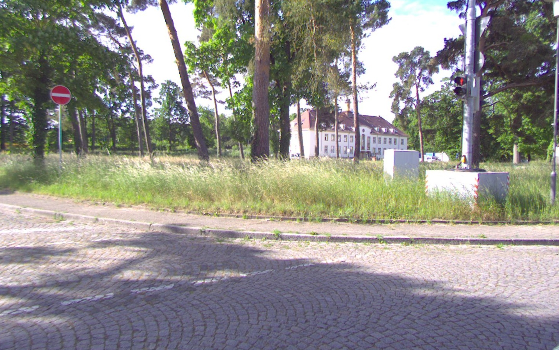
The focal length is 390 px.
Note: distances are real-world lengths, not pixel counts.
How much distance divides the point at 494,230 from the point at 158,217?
7093mm

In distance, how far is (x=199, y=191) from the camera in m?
9.77

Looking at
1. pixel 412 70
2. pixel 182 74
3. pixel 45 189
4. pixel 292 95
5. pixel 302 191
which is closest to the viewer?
pixel 302 191

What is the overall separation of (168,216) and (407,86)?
7290 cm

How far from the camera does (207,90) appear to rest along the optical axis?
5852 cm

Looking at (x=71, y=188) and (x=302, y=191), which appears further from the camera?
(x=71, y=188)

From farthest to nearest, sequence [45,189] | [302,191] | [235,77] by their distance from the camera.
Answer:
1. [235,77]
2. [45,189]
3. [302,191]

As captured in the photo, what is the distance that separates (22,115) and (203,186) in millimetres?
10811

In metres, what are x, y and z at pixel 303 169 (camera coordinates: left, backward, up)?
(-0.64, -10.34, 0.15)

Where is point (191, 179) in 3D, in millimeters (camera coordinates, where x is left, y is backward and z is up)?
(2305, -10049, -109)

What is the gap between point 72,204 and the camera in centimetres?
980

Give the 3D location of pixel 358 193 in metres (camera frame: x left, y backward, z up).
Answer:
(-1.94, -9.67, -0.43)

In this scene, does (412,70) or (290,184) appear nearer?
(290,184)

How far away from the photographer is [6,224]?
294 inches

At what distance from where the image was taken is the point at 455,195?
945cm

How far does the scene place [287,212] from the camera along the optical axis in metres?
8.95

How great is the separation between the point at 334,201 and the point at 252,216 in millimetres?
2011

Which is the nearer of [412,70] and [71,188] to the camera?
[71,188]

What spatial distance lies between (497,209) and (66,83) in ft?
48.5

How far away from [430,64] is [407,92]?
51.0m

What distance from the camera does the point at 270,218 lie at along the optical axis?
871cm

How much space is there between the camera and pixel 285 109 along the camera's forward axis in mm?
21254

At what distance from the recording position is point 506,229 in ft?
27.2
